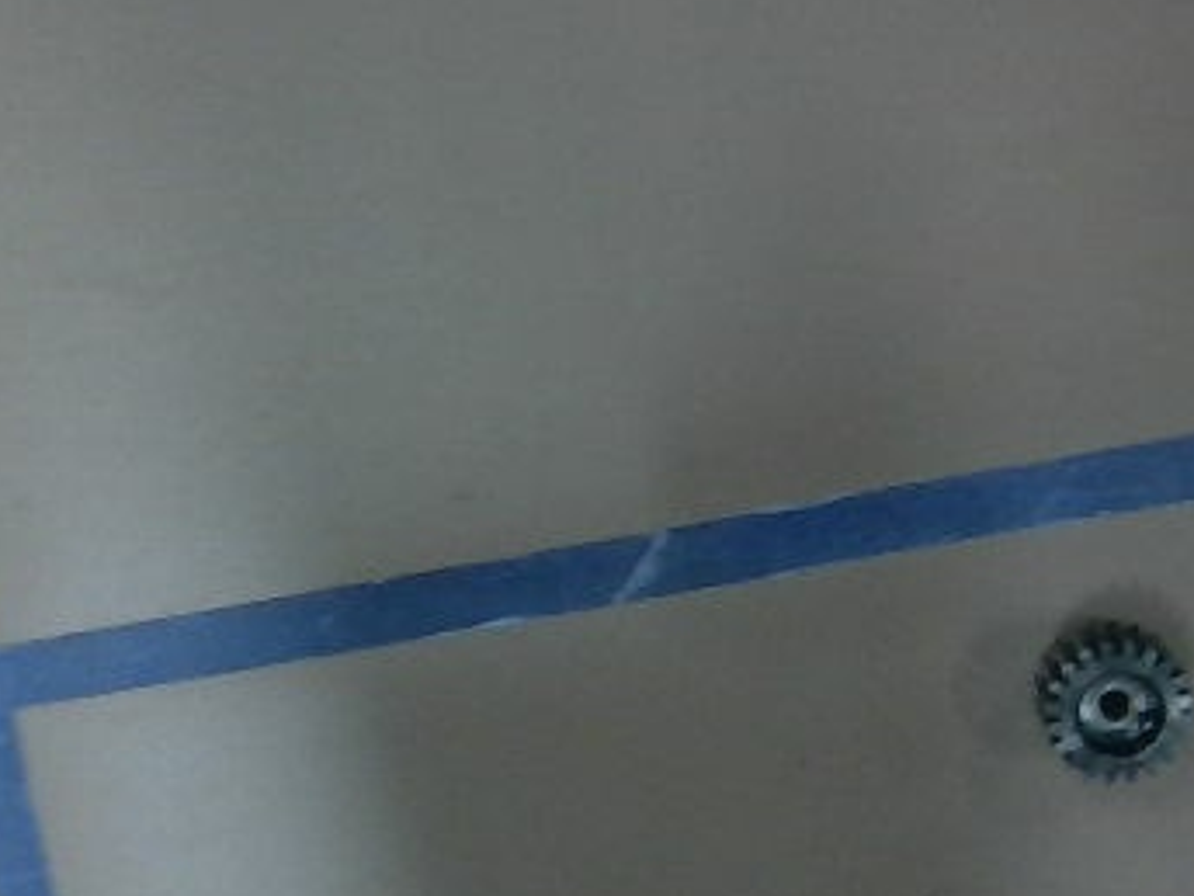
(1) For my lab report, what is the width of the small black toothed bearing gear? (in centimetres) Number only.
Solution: 2.5
